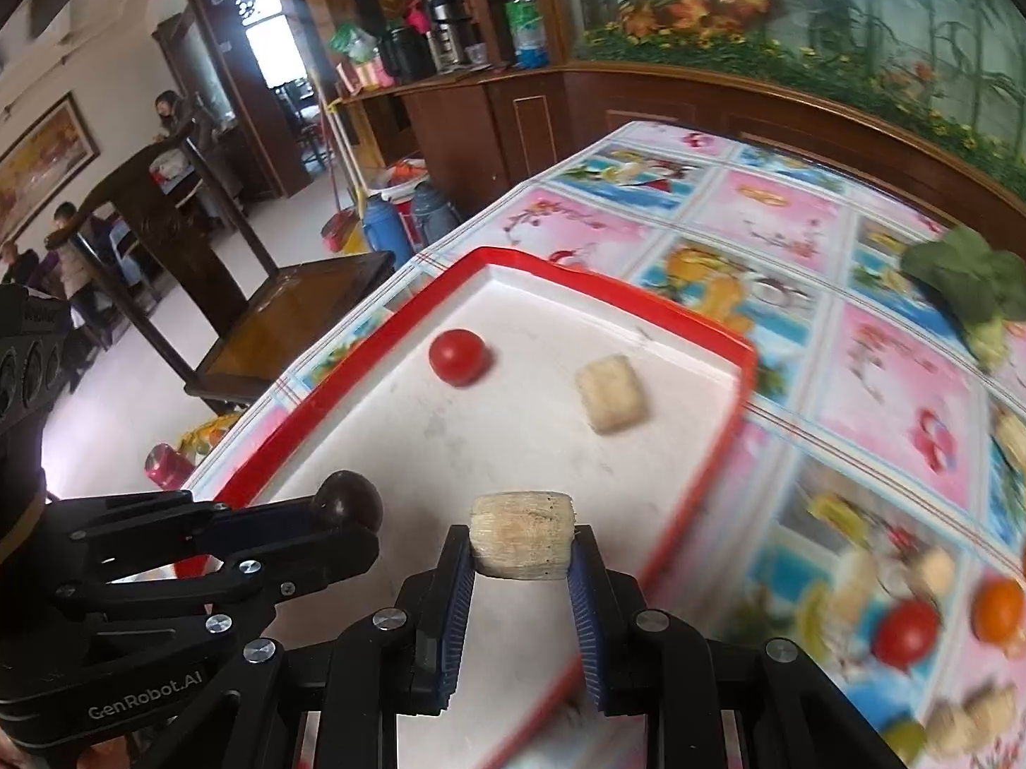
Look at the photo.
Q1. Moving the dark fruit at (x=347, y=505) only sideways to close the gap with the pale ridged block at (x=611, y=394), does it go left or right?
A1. right

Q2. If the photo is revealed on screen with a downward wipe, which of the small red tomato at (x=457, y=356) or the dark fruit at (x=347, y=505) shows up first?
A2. the small red tomato

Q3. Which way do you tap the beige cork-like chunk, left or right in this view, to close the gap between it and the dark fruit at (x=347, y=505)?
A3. left

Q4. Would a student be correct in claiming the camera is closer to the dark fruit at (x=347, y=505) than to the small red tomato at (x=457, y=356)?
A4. yes

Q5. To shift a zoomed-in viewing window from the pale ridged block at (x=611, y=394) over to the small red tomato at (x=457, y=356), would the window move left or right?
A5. left

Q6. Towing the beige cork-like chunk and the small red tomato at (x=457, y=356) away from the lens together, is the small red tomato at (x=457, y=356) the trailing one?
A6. no

